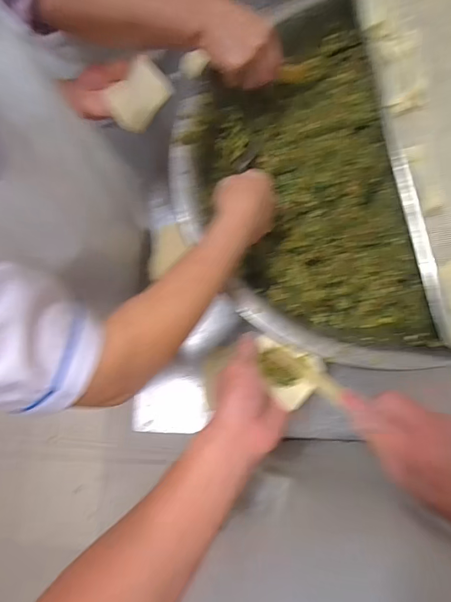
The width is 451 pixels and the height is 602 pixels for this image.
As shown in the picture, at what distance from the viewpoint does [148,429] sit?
0.648 meters

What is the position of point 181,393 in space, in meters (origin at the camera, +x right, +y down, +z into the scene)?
(-0.078, 0.165, 0.673)

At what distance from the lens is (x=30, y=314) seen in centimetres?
30.8

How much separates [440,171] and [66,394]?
534 millimetres

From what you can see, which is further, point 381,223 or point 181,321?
point 381,223

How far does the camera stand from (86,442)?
4.835ft

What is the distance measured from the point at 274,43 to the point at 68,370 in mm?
488

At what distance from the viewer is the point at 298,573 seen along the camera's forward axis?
0.277 metres

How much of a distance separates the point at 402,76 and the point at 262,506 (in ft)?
1.880

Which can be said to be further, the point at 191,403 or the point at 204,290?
the point at 191,403

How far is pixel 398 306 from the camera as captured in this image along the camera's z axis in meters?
0.585

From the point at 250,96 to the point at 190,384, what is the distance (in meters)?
0.499

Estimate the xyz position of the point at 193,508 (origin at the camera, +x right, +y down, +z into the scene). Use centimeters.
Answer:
(-3.1, 19.6, 35.5)

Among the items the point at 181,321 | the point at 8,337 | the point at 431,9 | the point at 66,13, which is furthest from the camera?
the point at 431,9

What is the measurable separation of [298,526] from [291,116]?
58.8 centimetres

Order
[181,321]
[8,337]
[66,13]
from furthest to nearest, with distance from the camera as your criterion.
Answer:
[66,13], [181,321], [8,337]

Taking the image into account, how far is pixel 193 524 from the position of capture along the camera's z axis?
0.349 m

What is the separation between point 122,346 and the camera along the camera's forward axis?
1.118 ft

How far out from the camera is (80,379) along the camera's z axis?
0.325 metres

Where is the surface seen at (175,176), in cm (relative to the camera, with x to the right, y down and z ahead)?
(-7.0, -17.6, 53.3)

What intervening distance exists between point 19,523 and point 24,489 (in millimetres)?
149

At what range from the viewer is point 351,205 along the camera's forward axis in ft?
1.923

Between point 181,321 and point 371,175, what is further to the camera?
point 371,175
